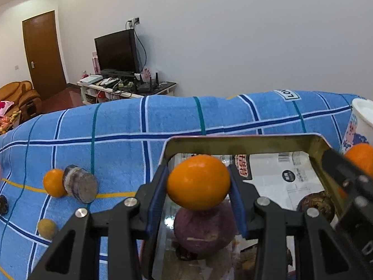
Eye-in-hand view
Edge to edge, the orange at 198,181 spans 4 centimetres.
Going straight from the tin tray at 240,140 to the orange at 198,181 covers 11 centimetres.
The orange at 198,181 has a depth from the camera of 9 centimetres.
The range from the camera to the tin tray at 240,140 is 19 centimetres.
